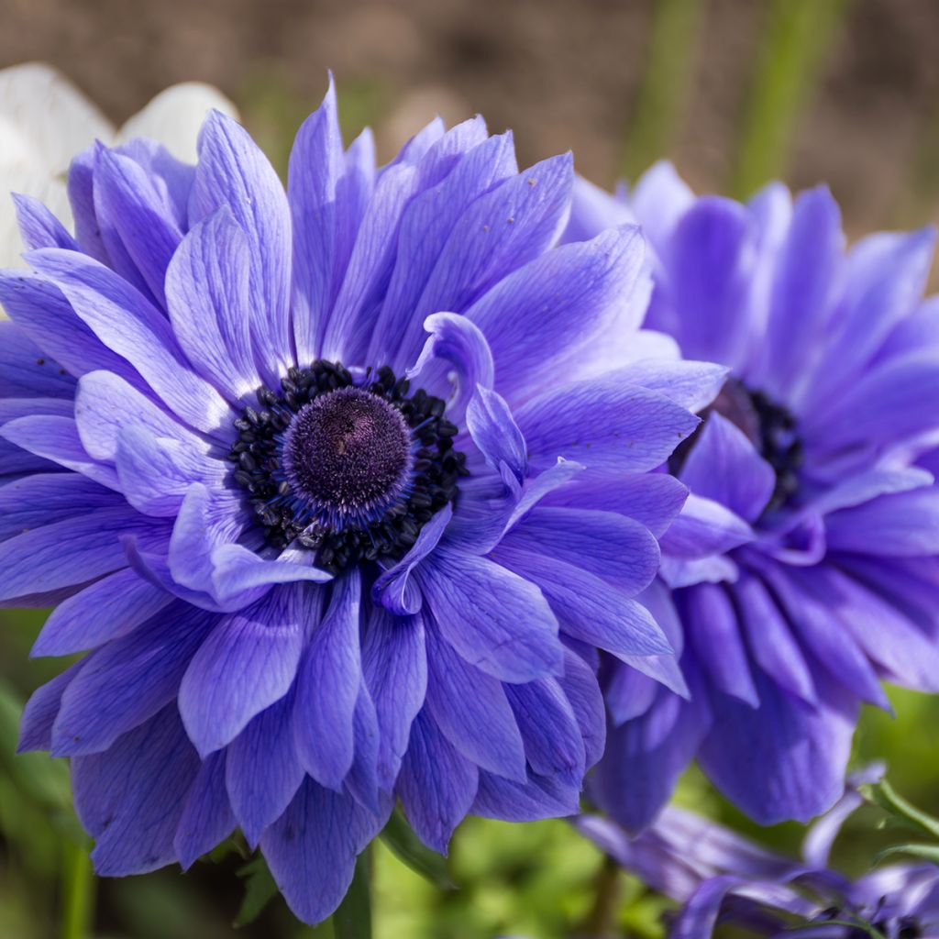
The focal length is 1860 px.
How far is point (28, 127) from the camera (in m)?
0.21
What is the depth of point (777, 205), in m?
0.21
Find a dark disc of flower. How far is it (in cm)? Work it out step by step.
Position in the image: (346, 463)
Endpoints: (229, 456), (466, 472)
Size in pixels = √((466 - 229)² + (472 - 456)²) = 238 px
Real size ≈ 2.3 cm
Distance = focal length · real size / size in pixels = 1860 · 2.3 / 238 = 18.0 cm
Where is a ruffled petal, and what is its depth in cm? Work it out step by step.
Position in the image: (259, 224)
Endpoints: (217, 111), (284, 374)
Size in pixels = √((284 - 217)² + (374 - 111)²) = 271 px
Real size ≈ 2.5 cm
Distance = focal length · real size / size in pixels = 1860 · 2.5 / 271 = 17.2 cm
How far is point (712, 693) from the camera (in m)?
0.19
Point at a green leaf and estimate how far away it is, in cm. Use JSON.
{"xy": [416, 852], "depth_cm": 17.4}
